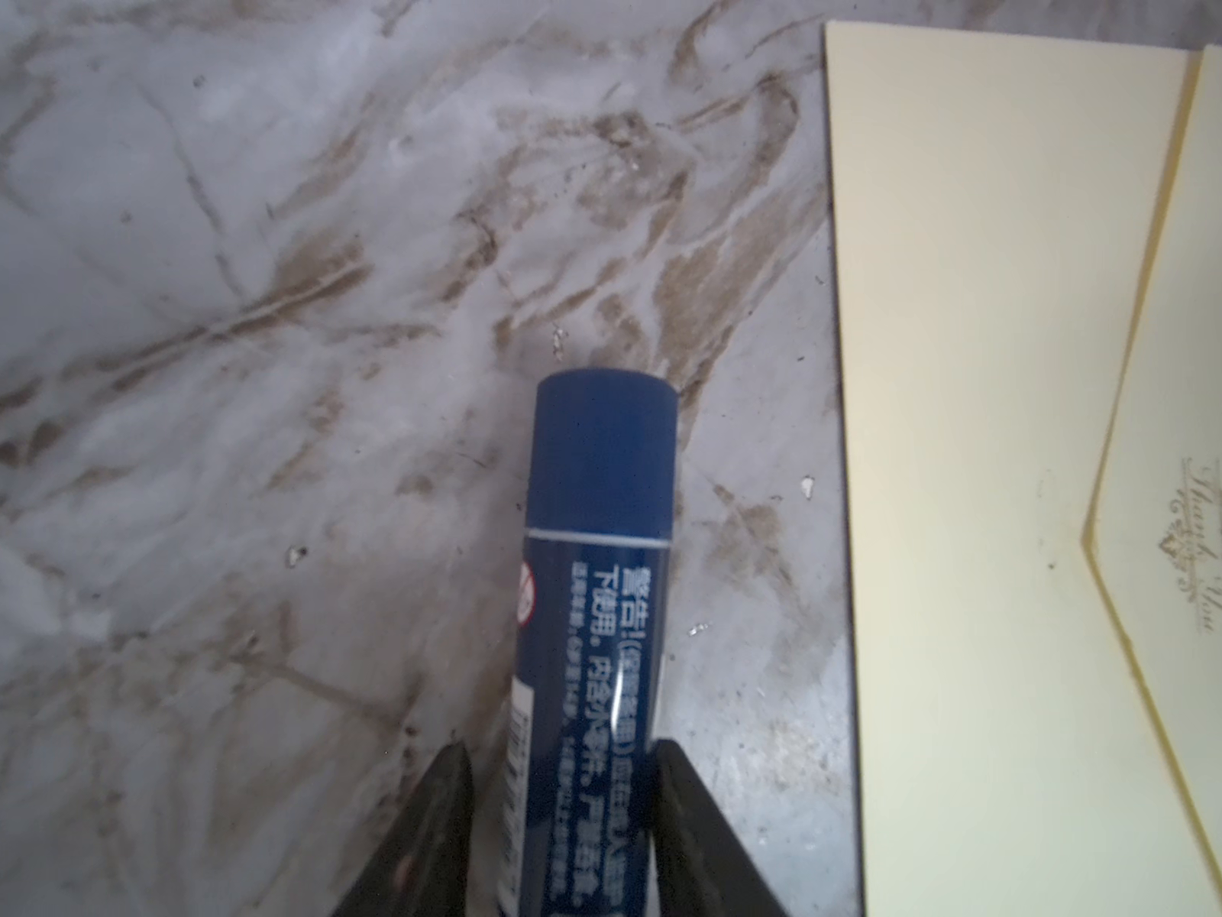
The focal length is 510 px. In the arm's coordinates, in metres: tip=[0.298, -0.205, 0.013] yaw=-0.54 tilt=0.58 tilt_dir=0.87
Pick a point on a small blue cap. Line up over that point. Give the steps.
Small blue cap: at (604, 447)
Spot straight below the gripper: (557, 781)
Gap right in the image ≈ 0.005 m
Gap up in the image ≈ 0.053 m
Image right, in the arm's axes = (cos(yaw), sin(yaw)) = (cos(-0.54), sin(-0.54)) = (0.858, -0.514)
Image up, in the arm's axes = (-sin(yaw), cos(yaw)) = (0.514, 0.858)
Move = gap right × image right + gap up × image up = 0.005 × (0.858, -0.514) + 0.053 × (0.514, 0.858) = (0.032, 0.043) m
New position = tip + move = (0.298, -0.205) + (0.032, 0.043) = (0.330, -0.162) m
Distance to move = √(0.032² + 0.043²) = 0.054 m
Lined up to begin with (within 0.02 m)? 0.054 ≥ 0.02, so no
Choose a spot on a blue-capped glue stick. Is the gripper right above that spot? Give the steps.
Blue-capped glue stick: at (599, 501)
Spot straight below the gripper: (557, 781)
Gap right in the image ≈ 0.005 m
Gap up in the image ≈ 0.046 m
Image right, in the arm's axes = (cos(yaw), sin(yaw)) = (cos(-0.54), sin(-0.54)) = (0.858, -0.514)
Image up, in the arm's axes = (-sin(yaw), cos(yaw)) = (0.514, 0.858)
Move = gap right × image right + gap up × image up = 0.005 × (0.858, -0.514) + 0.046 × (0.514, 0.858) = (0.028, 0.037) m
New position = tip + move = (0.298, -0.205) + (0.028, 0.037) = (0.326, -0.168) m
Distance to move = √(0.028² + 0.037²) = 0.046 m
Lined up (within 0.02 m)? 0.046 ≥ 0.02, so no
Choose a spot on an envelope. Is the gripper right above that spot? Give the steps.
Envelope: at (1078, 581)
Spot straight below the gripper: (557, 781)
Gap right in the image ≈ 0.113 m
Gap up in the image ≈ 0.033 m
Image right, in the arm's axes = (cos(yaw), sin(yaw)) = (cos(-0.54), sin(-0.54)) = (0.858, -0.514)
Image up, in the arm's axes = (-sin(yaw), cos(yaw)) = (0.514, 0.858)
Move = gap right × image right + gap up × image up = 0.113 × (0.858, -0.514) + 0.033 × (0.514, 0.858) = (0.114, -0.030) m
New position = tip + move = (0.298, -0.205) + (0.114, -0.030) = (0.412, -0.235) m
Distance to move = √(0.114² + (-0.030)²) = 0.118 m
Lined up (within 0.02 m)? 0.118 ≥ 0.02, so no
